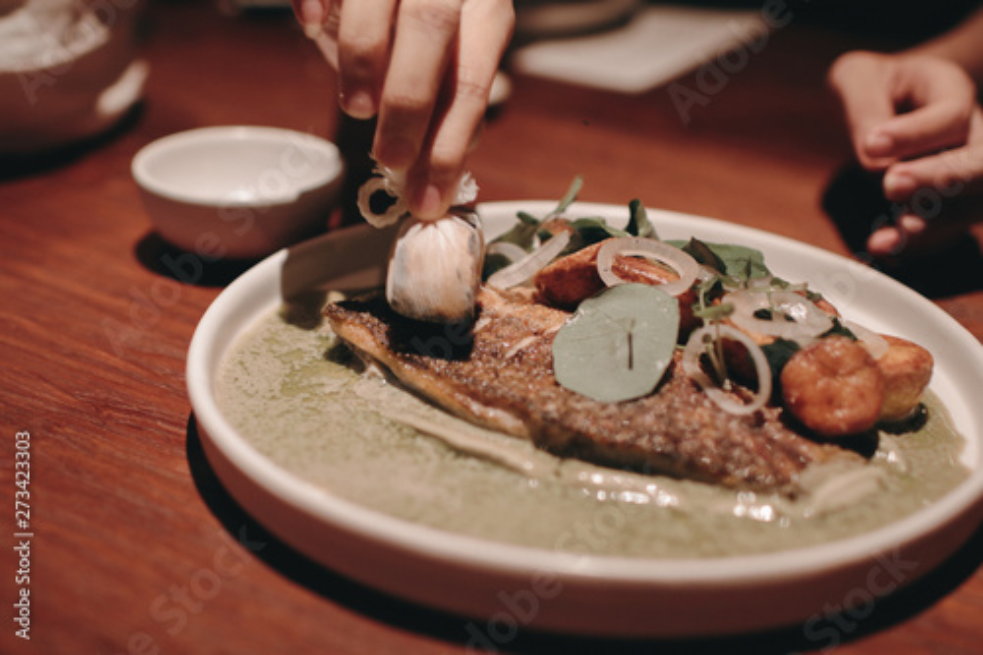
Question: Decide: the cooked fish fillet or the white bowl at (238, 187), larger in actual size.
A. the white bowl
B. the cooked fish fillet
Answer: B

